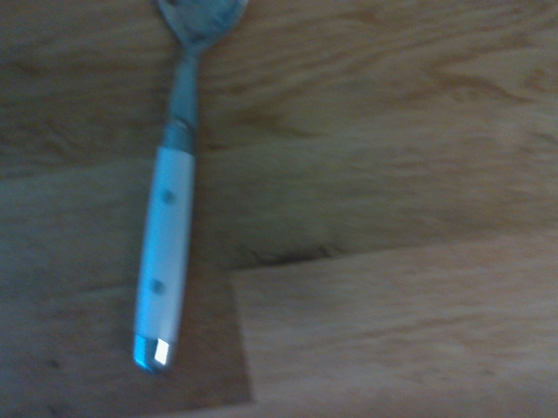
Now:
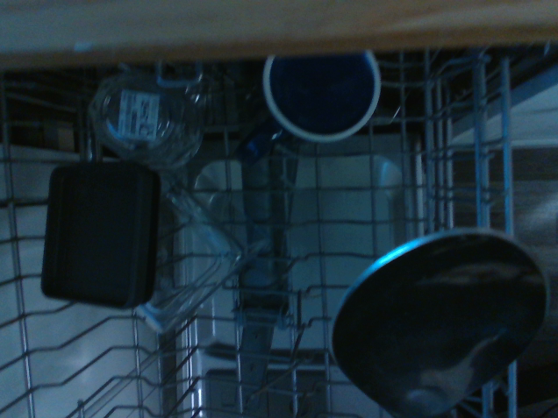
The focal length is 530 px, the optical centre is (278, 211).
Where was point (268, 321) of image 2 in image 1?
out of view
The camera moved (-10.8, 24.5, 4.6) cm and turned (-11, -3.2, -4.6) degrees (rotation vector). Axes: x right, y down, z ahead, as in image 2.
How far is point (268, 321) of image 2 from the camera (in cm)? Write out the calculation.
In image 1: out of view, so can't triangulate
Depth ~ 49.9 cm
